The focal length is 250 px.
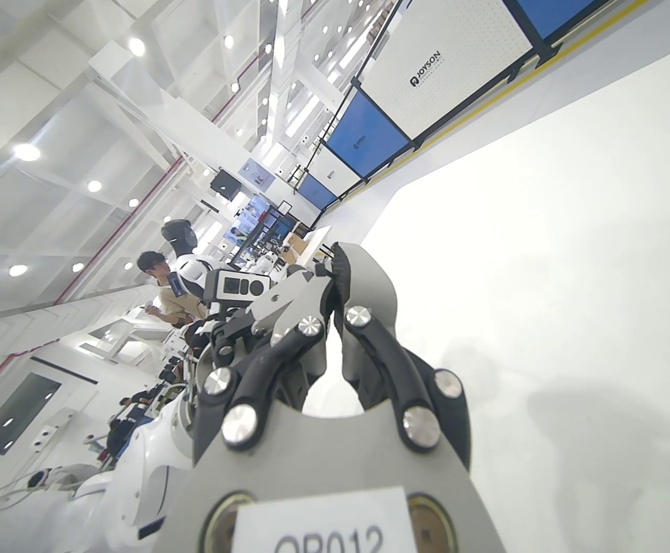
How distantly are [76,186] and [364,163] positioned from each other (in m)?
4.706

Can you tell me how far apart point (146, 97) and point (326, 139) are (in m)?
2.508

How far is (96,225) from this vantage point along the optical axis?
4433 millimetres

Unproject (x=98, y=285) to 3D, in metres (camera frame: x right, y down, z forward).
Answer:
(-5.526, 0.453, 5.287)

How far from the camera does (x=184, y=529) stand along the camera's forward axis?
4.6cm

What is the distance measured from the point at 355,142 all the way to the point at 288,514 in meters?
3.682

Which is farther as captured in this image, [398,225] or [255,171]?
[255,171]

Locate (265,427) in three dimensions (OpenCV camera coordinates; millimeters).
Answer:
(-20, 44, 63)

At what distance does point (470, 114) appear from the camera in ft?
6.884

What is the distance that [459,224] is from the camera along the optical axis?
14.17 inches

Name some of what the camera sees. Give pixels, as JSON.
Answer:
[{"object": "zip tie", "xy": [319, 272]}]

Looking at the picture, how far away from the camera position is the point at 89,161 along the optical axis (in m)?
3.733

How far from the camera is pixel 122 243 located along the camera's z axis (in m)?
5.007

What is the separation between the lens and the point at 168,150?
459.4 cm

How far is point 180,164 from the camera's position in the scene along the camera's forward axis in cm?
488.9

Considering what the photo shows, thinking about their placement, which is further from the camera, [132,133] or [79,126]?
[132,133]

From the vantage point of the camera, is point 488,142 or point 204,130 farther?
point 204,130

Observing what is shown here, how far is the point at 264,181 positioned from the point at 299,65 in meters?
3.147
